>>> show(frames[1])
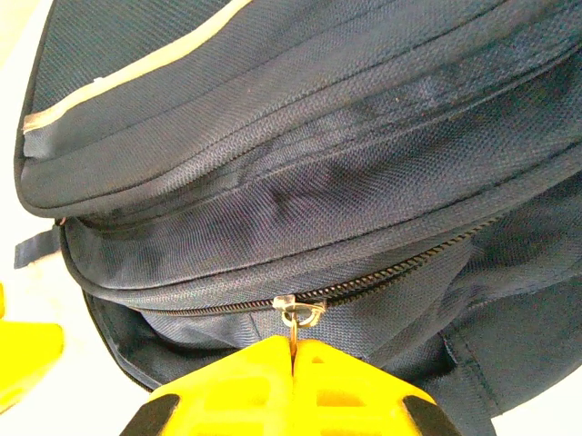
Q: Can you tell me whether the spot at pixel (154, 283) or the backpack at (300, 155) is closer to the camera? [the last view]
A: backpack at (300, 155)
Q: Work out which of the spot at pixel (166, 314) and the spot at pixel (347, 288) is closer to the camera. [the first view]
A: spot at pixel (347, 288)
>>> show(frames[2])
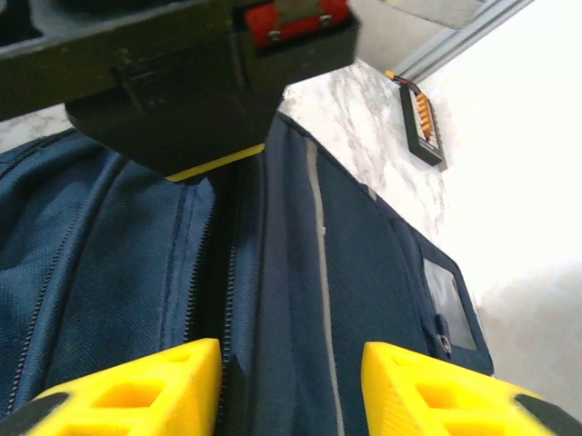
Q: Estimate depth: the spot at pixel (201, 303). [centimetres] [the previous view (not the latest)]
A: 11.9
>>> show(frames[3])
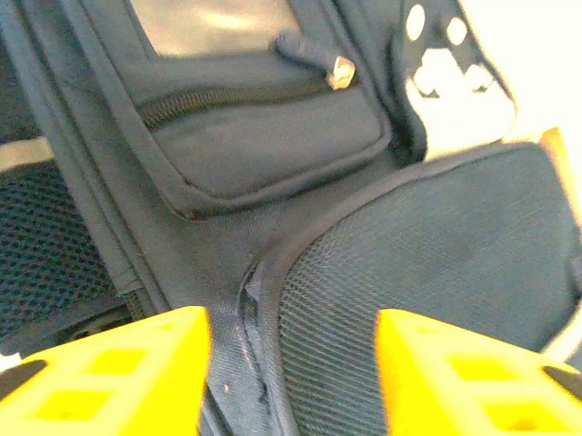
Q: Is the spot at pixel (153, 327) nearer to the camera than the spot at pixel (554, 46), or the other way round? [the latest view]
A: spot at pixel (153, 327)
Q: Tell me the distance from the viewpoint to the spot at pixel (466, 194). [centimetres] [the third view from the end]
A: 8.7
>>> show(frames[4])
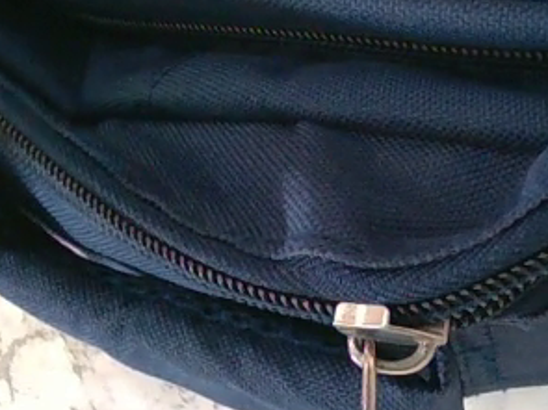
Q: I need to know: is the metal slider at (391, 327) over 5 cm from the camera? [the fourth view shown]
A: yes
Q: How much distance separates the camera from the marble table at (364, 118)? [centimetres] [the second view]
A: 51.5
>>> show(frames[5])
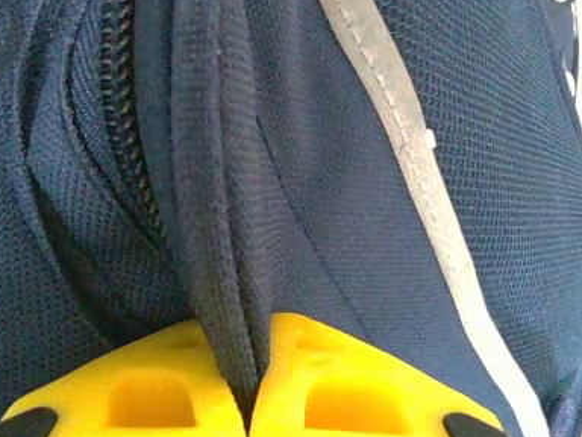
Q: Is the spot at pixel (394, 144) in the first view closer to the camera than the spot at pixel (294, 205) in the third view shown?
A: yes
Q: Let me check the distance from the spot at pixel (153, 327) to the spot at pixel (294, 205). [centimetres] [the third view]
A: 9.3
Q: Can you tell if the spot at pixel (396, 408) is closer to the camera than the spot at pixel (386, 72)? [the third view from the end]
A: yes
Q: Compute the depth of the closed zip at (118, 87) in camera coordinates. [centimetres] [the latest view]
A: 7.2
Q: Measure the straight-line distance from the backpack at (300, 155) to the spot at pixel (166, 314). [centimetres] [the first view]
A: 8.0
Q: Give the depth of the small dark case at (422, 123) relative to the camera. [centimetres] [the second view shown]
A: 59.5
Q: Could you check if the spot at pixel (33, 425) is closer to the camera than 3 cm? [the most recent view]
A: no
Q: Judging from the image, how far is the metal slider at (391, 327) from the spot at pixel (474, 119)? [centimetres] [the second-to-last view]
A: 3.6
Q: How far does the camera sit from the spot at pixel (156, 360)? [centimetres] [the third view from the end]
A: 6.6
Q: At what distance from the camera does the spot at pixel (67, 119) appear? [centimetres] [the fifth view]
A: 7.5
